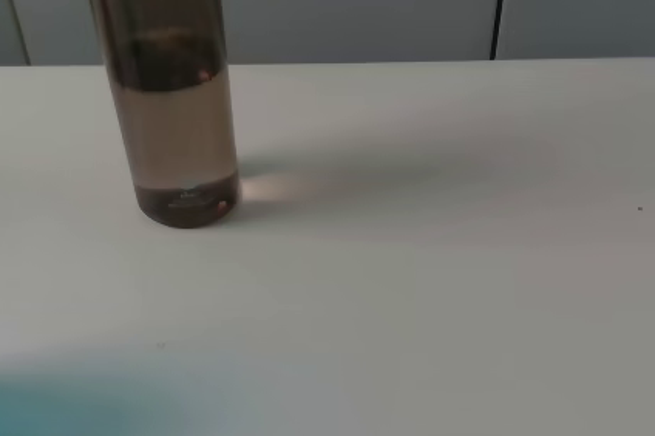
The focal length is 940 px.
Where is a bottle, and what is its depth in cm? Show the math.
Position in the image: (170, 113)
Edges: (113, 95), (229, 84)
Size in the image = √((229 − 113)² + (95 − 84)²) = 117 px
Real size ≈ 5.7 cm
Depth = focal length × real size ÷ size in the image = 940 × 5.7 ÷ 117 = 45.8 cm
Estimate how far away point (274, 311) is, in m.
0.477
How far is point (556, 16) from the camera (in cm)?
73.1
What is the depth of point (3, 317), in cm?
47.0
